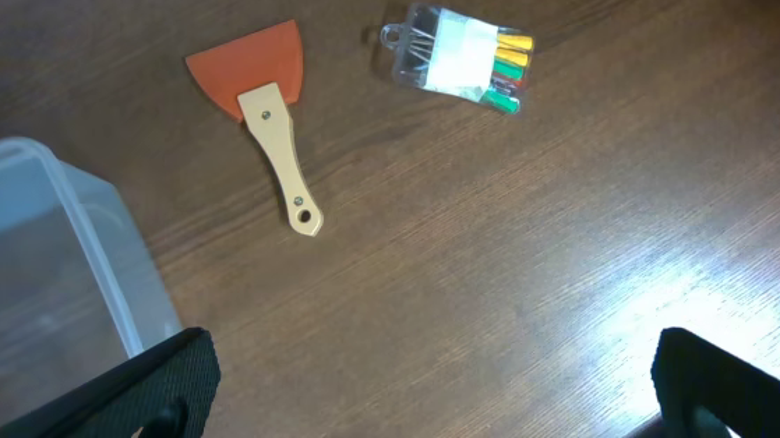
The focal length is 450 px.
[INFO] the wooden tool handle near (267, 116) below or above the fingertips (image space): above
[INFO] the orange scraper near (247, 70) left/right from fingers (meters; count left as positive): 0.157
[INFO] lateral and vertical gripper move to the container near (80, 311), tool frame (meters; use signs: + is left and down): [0.282, 0.171]
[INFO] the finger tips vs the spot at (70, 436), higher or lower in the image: higher
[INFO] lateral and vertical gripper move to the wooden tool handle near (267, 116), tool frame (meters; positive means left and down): [0.134, 0.031]
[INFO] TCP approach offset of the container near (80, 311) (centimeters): 21.2
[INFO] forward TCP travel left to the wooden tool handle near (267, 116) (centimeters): 28.8
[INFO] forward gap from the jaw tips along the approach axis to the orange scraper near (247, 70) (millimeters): 319
